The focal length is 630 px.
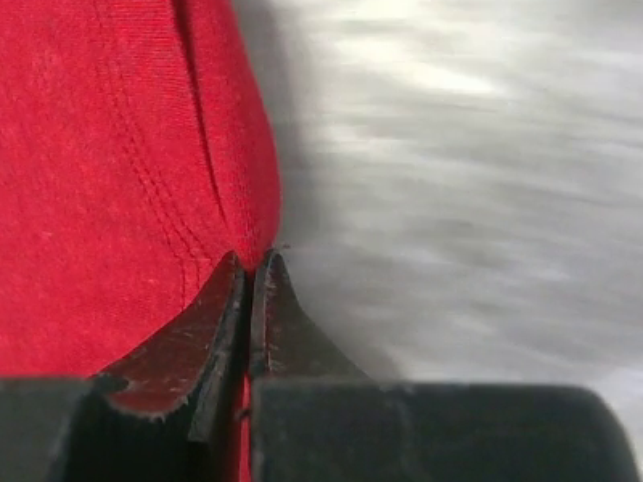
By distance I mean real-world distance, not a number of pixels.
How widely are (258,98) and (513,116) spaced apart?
53 mm

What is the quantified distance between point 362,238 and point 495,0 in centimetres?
5.9

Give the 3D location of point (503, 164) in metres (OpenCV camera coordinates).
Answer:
(0.038, -0.016, 0.136)

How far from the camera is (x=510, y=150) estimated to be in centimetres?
13.4

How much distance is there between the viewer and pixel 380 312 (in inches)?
6.22

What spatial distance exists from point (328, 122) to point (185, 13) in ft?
0.126

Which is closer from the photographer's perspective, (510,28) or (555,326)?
(510,28)

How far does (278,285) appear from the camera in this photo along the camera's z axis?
0.120 meters

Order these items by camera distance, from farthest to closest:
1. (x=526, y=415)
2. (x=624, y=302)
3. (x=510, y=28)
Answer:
(x=624, y=302), (x=510, y=28), (x=526, y=415)

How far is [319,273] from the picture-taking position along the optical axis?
0.156 metres

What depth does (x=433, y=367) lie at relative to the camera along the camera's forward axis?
16.3 cm

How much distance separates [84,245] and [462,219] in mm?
95

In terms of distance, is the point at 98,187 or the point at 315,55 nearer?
the point at 315,55

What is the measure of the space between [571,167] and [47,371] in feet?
0.508

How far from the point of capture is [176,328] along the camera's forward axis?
0.098 metres

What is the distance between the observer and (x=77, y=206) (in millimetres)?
157

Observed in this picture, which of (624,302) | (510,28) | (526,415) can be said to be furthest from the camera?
(624,302)

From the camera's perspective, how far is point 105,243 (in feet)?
0.527

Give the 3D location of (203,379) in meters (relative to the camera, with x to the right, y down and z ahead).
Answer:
(-0.014, 0.017, 0.078)

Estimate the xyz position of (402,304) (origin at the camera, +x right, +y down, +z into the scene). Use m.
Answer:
(0.019, 0.015, 0.156)

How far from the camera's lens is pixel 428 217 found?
0.144 m

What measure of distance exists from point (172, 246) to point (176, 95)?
39 millimetres

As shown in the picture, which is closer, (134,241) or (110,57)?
(110,57)
